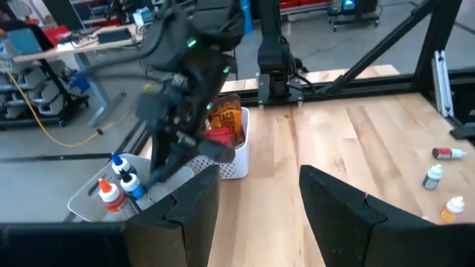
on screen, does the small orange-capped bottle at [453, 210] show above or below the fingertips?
In the camera image, the small orange-capped bottle at [453, 210] is below the fingertips.
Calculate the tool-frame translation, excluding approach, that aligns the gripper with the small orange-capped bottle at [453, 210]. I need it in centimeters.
Move 29.8 centimeters to the right and 16.4 centimeters down.
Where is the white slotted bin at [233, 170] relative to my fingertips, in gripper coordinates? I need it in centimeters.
The hand-frame displacement from the fingertips to the white slotted bin at [233, 170] is 2.3 centimeters to the left, 17.1 centimeters down and 32.4 centimeters forward.
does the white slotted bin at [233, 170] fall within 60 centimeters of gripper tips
yes
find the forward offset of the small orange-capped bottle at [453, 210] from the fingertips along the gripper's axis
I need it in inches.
Approx. 7.5 inches.
